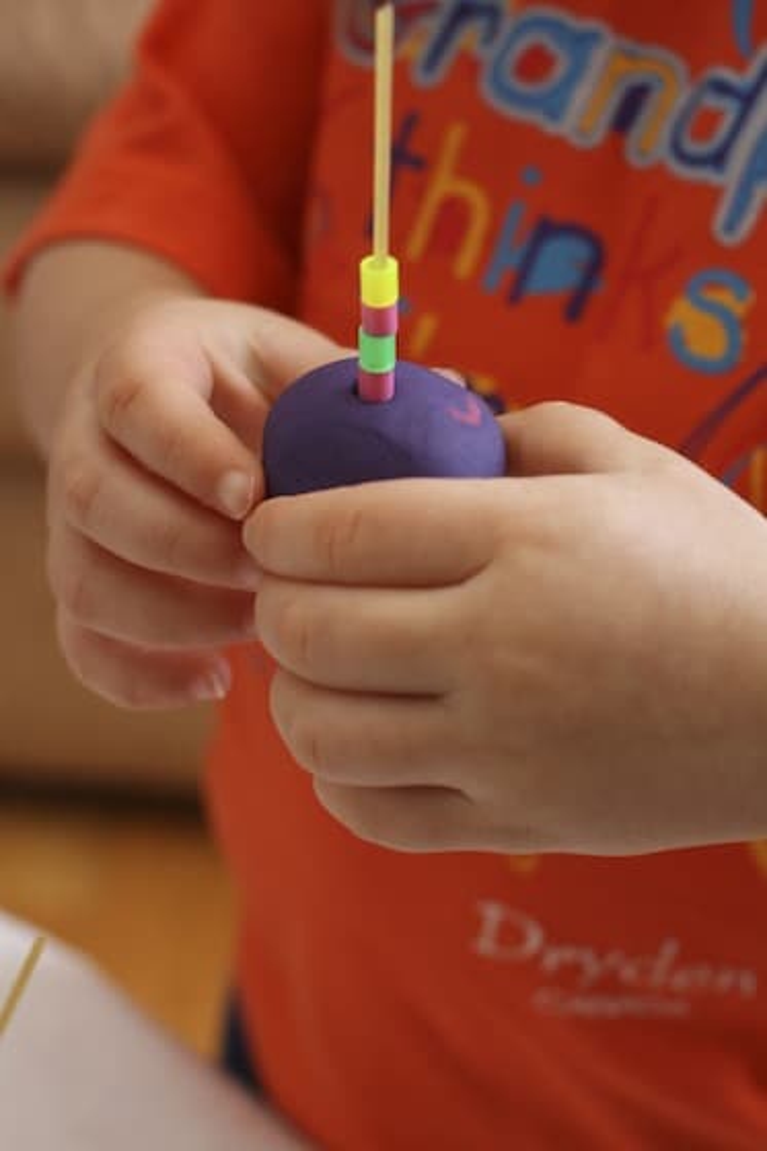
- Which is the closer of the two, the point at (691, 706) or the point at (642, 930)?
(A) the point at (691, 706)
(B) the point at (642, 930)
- (A)
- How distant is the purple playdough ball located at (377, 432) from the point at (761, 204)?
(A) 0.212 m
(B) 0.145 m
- (B)
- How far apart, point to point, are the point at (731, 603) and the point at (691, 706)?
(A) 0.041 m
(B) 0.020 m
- (B)
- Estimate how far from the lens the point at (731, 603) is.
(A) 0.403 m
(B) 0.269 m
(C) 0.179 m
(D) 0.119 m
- (A)
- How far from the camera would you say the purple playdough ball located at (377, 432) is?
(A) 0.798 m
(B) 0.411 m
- (B)
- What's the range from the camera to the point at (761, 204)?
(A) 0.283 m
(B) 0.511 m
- (B)
